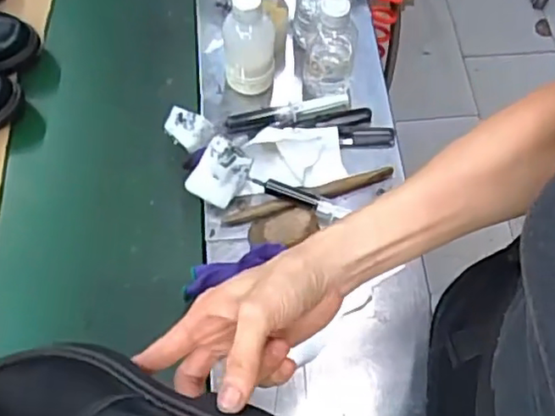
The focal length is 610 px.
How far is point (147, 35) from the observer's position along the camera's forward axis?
34.99 inches

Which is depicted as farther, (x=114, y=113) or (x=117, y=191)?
(x=114, y=113)

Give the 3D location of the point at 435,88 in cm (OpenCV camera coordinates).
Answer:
(46.4, -34.9, 173.9)

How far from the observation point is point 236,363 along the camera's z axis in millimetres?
352

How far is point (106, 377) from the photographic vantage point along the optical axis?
0.376 metres

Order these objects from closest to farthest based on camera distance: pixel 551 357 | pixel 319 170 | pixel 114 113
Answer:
pixel 551 357
pixel 319 170
pixel 114 113

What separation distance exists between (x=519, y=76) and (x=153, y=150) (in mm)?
1434

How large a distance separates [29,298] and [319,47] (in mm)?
439

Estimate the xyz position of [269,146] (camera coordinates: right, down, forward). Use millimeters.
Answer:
(-7, -70, 682)

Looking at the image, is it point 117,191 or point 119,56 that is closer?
point 117,191

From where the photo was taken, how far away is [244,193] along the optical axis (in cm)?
67.6

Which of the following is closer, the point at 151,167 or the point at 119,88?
the point at 151,167

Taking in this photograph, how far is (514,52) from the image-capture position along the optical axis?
1816mm

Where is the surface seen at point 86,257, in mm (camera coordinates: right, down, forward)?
(-221, 58, 723)

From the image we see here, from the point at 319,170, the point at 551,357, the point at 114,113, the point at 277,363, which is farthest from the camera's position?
the point at 114,113

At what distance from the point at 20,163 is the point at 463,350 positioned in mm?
581

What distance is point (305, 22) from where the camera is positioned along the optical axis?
2.476 ft

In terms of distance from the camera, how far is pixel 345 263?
0.388 metres

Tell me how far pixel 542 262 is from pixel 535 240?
11 mm

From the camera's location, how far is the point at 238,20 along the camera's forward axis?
0.651 metres

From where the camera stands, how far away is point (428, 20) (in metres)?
1.830

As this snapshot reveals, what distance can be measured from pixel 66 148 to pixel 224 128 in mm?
226

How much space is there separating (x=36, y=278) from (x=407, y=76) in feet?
4.352
